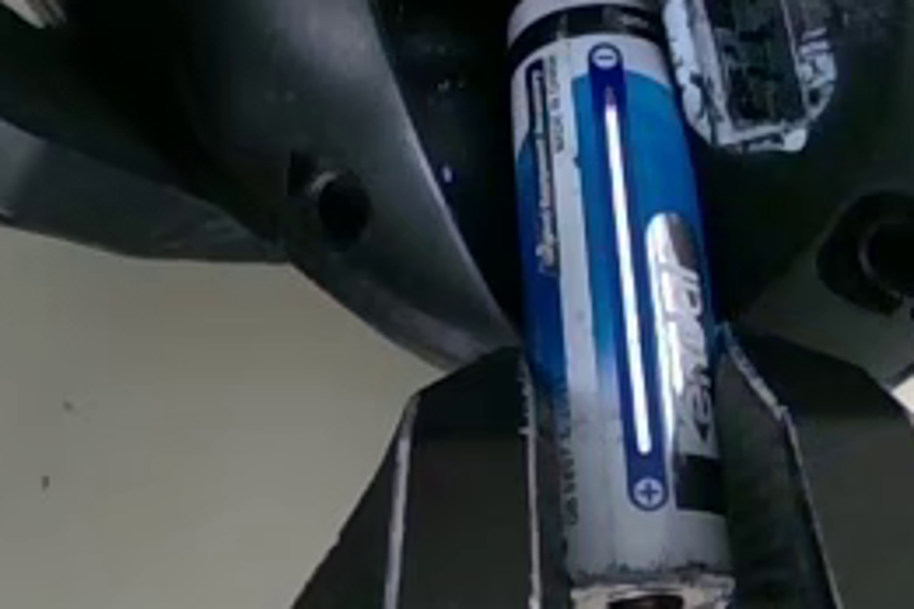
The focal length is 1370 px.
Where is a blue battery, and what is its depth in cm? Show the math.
Pixel: (621, 309)
Edge pixels: (524, 293), (705, 277)
Size in the image = √((705 - 524)² + (293 - 277)²) = 182 px
Real size ≈ 1.3 cm
Distance = focal length × real size / size in the image = 1370 × 1.3 / 182 = 9.8 cm
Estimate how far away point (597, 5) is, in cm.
10.4
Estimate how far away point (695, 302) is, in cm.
9.6
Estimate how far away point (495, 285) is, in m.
0.106
